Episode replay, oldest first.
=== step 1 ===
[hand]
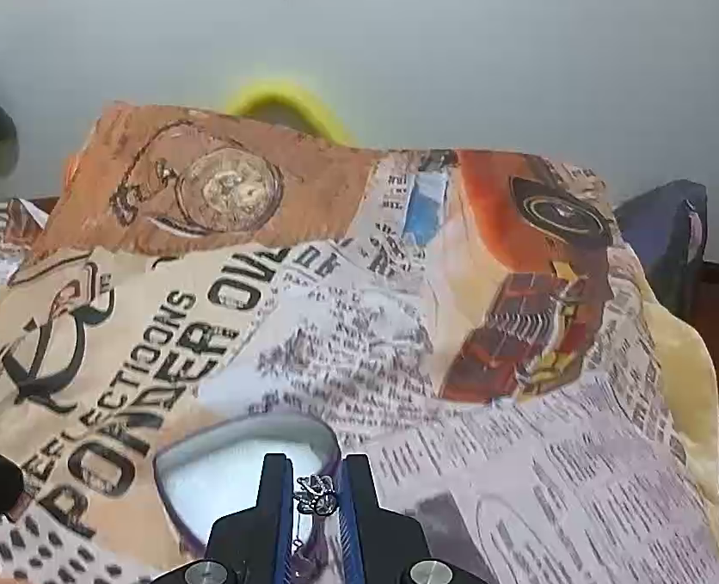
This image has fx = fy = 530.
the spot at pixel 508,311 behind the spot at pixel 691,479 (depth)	0.164 metres
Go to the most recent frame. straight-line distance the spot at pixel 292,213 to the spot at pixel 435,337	0.282 metres
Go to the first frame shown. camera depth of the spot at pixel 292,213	0.609 metres
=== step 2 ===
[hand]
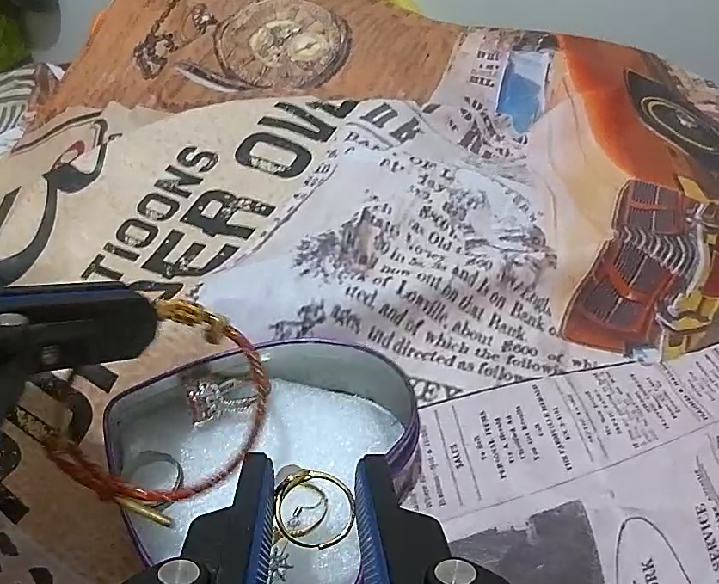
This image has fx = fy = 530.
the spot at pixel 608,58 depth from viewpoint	0.530 metres
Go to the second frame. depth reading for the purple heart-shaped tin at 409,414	0.157 metres
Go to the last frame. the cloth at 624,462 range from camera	0.171 metres
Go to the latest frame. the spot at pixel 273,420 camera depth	0.169 metres
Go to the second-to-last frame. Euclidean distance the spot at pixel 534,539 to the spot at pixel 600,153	1.388 metres
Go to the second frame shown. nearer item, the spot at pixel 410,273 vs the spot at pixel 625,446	The spot at pixel 625,446
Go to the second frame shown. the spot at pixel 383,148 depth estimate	0.288 metres
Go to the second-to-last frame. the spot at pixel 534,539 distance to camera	0.246 metres
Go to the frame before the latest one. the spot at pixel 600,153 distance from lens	1.379 metres
